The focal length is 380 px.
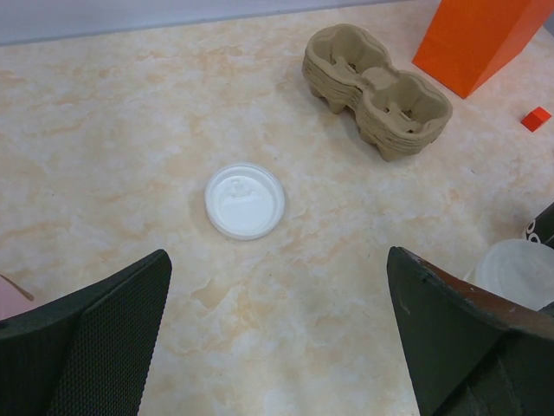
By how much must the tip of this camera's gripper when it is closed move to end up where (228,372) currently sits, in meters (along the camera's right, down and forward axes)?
(-0.049, 0.144, 0.222)

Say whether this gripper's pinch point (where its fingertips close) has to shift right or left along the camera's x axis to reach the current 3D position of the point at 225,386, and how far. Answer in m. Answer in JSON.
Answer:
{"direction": "left", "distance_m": 0.051}

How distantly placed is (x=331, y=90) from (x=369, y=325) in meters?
0.31

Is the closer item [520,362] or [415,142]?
[520,362]

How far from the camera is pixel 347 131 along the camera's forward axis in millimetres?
549

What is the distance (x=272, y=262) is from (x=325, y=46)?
31.5 centimetres

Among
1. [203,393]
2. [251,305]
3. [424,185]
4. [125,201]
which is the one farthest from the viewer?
[424,185]

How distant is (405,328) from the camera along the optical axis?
12.7 centimetres

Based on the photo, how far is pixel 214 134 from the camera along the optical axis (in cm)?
51.8

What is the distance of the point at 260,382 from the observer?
0.37m

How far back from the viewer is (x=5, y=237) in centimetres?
41.4

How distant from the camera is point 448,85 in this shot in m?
0.62

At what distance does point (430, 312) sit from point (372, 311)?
331mm

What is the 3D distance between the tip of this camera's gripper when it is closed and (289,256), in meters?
0.29

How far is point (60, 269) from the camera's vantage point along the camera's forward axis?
0.40 metres

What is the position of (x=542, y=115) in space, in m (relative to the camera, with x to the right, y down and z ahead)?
(0.418, -0.145, 0.580)

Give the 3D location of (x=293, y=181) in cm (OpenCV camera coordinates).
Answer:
(2.1, -3.5, 49.4)

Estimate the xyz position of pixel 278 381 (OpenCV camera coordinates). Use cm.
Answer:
(0.1, 17.4, 37.2)

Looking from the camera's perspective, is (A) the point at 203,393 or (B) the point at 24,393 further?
(A) the point at 203,393

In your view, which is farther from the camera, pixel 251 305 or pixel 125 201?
pixel 125 201

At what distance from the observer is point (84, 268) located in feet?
1.33

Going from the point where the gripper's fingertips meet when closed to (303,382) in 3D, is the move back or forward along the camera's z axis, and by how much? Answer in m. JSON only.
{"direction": "forward", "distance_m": 0.225}

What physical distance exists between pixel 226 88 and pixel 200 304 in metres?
0.33

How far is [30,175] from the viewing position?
0.46 metres

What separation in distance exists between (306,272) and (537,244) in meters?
0.23

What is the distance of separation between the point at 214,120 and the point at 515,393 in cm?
50.7

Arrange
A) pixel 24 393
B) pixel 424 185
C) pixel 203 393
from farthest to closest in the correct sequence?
pixel 424 185 → pixel 203 393 → pixel 24 393
